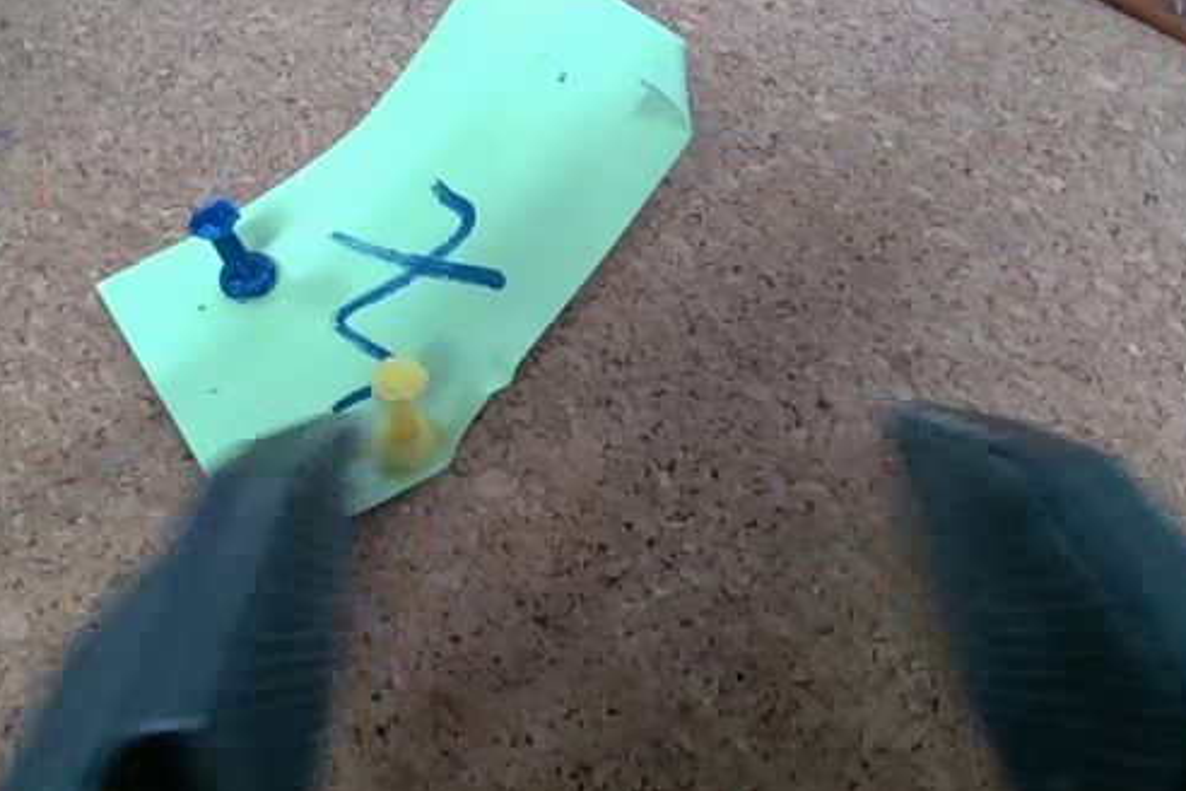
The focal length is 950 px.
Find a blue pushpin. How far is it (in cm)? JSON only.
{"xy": [249, 278], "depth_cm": 12.4}
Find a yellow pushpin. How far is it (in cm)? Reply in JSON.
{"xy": [406, 447], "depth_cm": 11.0}
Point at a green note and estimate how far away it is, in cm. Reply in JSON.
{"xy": [432, 242], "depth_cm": 12.8}
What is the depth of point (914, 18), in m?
0.146
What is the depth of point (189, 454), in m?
0.115
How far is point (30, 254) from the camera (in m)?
0.132
